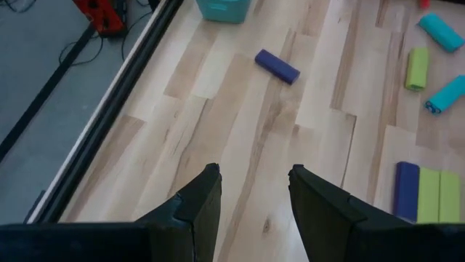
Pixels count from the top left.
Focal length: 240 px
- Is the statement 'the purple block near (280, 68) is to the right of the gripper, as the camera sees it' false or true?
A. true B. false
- A.
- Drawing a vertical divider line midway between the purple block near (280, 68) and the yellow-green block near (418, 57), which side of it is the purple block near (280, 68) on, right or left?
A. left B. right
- A.
